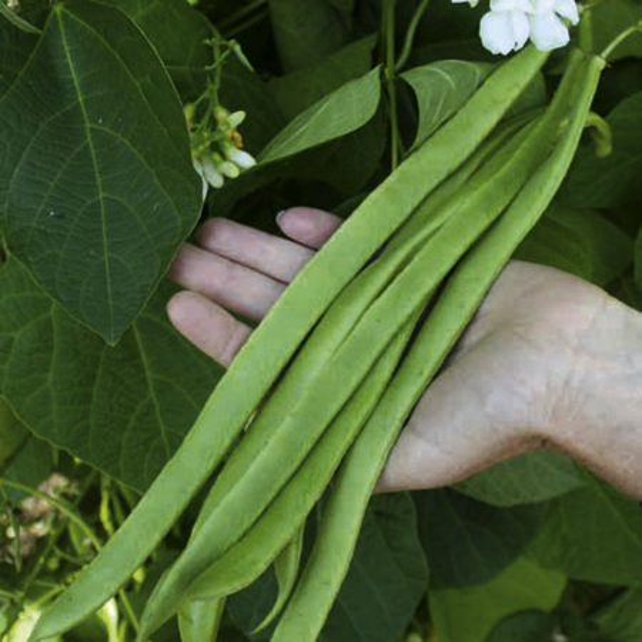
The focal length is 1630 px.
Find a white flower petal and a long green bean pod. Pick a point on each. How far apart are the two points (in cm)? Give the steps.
White flower petal: at (504, 32), depth ≈ 61.8 cm
Long green bean pod: at (353, 363), depth ≈ 62.1 cm
Gap in the image plane ≈ 13.8 cm
Depth gap = 62.1 - 61.8 = 0.3 cm
Total distance = √(gap in the image plane² + depth gap²) = √(13.8² + 0.3²) = 13.8 cm
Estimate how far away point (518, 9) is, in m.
0.613
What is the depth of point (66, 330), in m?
0.690
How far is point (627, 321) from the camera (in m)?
0.668
